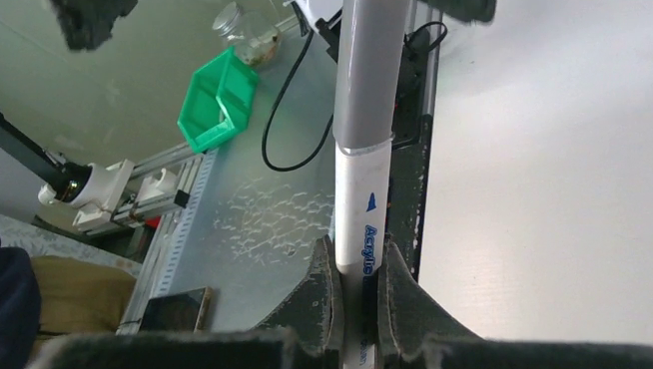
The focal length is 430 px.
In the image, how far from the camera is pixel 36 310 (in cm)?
88.2

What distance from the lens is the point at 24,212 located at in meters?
1.841

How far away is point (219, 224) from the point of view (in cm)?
72.7

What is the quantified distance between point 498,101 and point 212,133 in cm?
52.7

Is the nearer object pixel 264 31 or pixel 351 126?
pixel 351 126

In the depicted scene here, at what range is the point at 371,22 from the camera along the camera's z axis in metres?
0.087

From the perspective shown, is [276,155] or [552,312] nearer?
[552,312]

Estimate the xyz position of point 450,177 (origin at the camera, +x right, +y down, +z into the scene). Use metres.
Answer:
(0.139, -0.008, 0.470)

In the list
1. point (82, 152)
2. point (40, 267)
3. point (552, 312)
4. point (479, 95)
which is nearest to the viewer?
point (552, 312)

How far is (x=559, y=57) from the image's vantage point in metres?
0.451

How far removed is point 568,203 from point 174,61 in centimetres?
151.8

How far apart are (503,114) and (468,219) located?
130 mm

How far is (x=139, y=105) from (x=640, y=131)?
68.79 inches

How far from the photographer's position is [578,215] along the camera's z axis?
358mm

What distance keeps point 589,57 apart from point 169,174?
784 mm

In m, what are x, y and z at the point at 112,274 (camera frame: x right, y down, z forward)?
(-0.500, 0.214, 1.051)

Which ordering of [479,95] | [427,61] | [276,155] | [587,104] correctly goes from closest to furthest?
[587,104] < [479,95] < [427,61] < [276,155]

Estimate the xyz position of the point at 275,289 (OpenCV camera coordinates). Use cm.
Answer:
(-6.5, 13.7, 56.1)

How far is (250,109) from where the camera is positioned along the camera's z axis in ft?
2.752

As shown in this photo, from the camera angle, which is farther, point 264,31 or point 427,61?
point 264,31

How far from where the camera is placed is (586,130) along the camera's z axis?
391 mm

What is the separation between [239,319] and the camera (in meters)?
0.578

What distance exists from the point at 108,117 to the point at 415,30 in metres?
1.524
